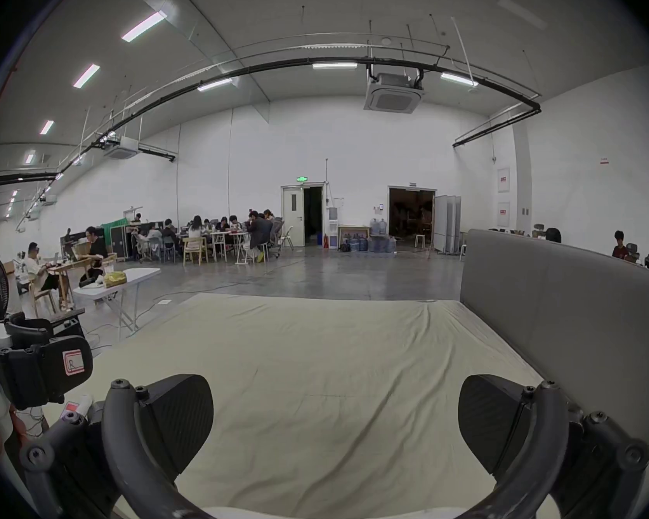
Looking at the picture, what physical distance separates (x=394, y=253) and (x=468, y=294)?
5.178 m

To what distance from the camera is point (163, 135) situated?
6.796m

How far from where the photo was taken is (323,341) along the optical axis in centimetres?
96.1

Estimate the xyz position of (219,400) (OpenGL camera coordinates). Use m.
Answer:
(-0.349, -0.450, -0.570)

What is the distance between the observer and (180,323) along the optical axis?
1074mm

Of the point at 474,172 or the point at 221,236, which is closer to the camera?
the point at 221,236

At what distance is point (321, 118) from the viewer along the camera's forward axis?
6.414 metres

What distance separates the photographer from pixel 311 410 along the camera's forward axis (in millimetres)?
559

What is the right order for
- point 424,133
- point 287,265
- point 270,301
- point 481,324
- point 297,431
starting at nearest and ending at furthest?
point 297,431 < point 481,324 < point 270,301 < point 287,265 < point 424,133

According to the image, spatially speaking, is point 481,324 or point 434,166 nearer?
point 481,324

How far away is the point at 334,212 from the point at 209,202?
14.951 feet

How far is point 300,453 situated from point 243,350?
55.3 centimetres

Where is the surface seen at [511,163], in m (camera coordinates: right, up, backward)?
(6.109, 3.281, -5.069)

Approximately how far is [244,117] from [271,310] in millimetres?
7968

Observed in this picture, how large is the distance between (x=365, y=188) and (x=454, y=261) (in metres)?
3.552

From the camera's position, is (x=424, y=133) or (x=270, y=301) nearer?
(x=270, y=301)

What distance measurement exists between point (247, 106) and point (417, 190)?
6.692 meters

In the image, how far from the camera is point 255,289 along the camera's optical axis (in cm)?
327.8

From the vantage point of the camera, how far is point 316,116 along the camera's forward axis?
20.997ft

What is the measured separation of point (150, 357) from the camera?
0.729 metres

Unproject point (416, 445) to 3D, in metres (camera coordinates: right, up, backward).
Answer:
(0.232, -0.477, -0.397)

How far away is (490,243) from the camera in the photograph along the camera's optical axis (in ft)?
3.237

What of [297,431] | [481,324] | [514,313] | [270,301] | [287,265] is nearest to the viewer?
[297,431]
